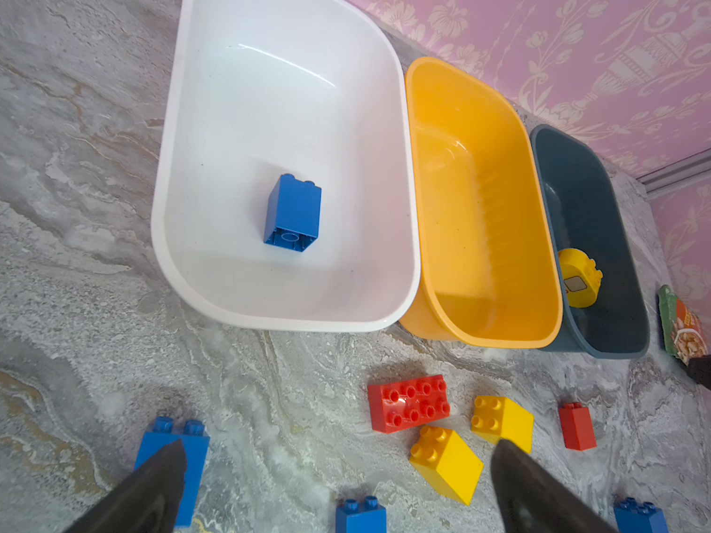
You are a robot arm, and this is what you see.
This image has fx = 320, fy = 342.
(1) Give the up/down error between the gripper's forward axis and the chunky blue studded plastic brick at (293, 206), measured in the wrist camera view.
Solution: up by 2.9 centimetres
(2) Should the TCP slide left or right to align with the dark teal tub at (603, 330)?
Solution: right
(3) How does the arm need to move the fingertips, in the gripper frame, to reach the white plastic tub at (287, 87)?
Solution: left by 4.1 centimetres, up by 10.2 centimetres and forward by 26.2 centimetres
(4) In which direction and by how much should the end effector translate sideways to align with the chunky blue studded plastic brick at (293, 206)?
Solution: left by 2.9 centimetres
(5) What's the distance to the chunky blue studded plastic brick at (293, 206) from the camera position?
Solution: 22.1 centimetres
(6) What advance is still needed to bring the fingertips level with the dark teal tub at (603, 330)?
Solution: 25.2 centimetres
